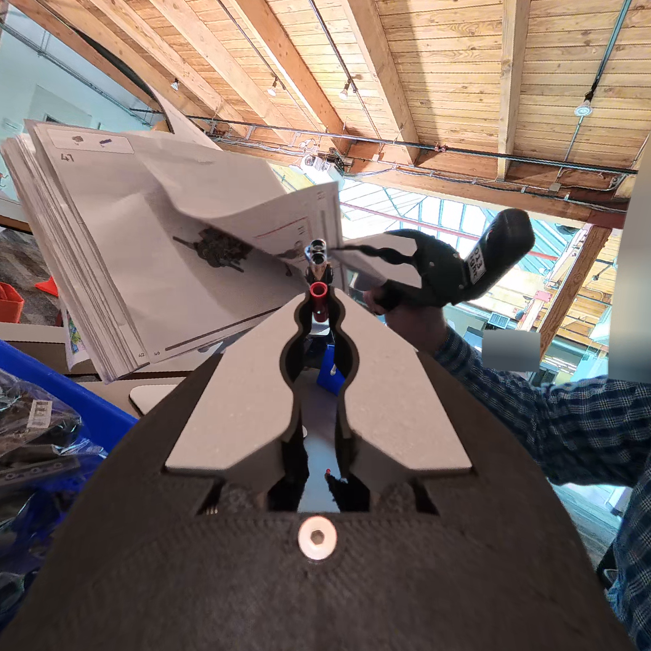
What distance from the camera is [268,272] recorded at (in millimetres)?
318

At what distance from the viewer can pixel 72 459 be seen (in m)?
0.143

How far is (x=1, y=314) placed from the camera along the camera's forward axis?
61.27 inches

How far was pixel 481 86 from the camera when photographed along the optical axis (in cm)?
312.7

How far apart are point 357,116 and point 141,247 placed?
5223 millimetres

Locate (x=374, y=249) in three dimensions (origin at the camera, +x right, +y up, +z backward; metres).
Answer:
(0.049, 0.077, -0.312)

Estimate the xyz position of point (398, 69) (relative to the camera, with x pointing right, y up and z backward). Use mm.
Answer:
(782, 2760, -3329)

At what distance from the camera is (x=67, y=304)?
0.711 ft

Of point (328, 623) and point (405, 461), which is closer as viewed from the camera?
point (328, 623)

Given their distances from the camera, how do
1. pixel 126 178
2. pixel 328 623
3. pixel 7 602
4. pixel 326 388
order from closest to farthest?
1. pixel 328 623
2. pixel 7 602
3. pixel 126 178
4. pixel 326 388

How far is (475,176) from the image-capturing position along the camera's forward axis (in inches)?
168.74

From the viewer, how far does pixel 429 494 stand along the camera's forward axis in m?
0.059

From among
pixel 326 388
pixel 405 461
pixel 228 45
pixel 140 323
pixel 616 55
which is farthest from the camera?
pixel 228 45

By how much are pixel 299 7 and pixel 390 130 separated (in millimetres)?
1881

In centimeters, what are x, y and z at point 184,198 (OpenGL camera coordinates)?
(-12.6, 11.3, -27.1)

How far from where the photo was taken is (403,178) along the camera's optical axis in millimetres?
4784

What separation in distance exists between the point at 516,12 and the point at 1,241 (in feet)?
17.436

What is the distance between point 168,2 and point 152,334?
5.233 metres

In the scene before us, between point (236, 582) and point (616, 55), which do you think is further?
point (616, 55)

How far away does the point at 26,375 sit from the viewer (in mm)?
196

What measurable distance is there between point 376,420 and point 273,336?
4.5 cm

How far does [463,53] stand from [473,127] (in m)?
1.031
